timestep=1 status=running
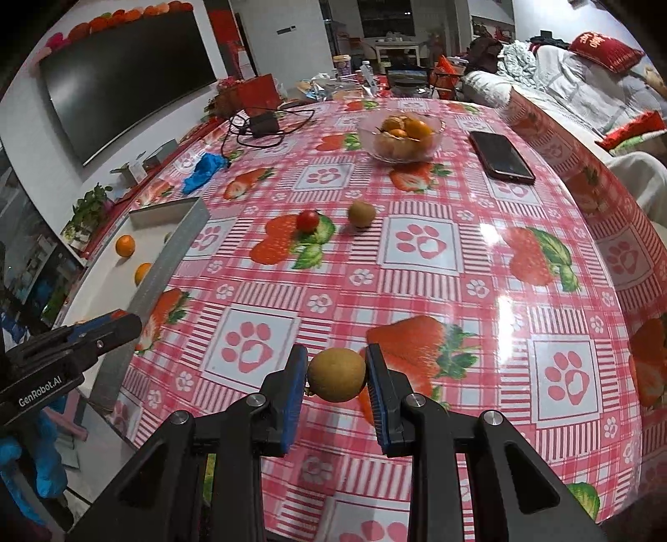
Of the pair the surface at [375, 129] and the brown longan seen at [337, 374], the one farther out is the surface at [375, 129].
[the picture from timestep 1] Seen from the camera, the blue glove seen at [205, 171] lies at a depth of 41.1 cm.
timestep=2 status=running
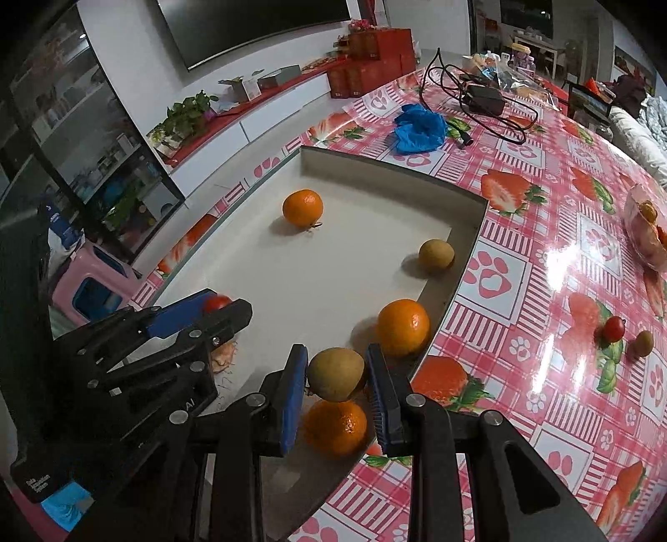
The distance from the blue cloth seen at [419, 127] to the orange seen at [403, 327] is 29.0 cm.
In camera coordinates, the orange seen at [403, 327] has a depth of 14.1 cm.
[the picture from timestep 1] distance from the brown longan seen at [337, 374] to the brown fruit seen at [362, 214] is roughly 16.7 cm
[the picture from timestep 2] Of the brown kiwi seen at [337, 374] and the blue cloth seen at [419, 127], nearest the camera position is the brown kiwi.
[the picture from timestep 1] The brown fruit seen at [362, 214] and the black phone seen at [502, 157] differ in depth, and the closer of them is the brown fruit.
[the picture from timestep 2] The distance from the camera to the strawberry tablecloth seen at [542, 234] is 18.6 cm.
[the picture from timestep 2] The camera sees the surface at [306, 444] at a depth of 14.3 cm.
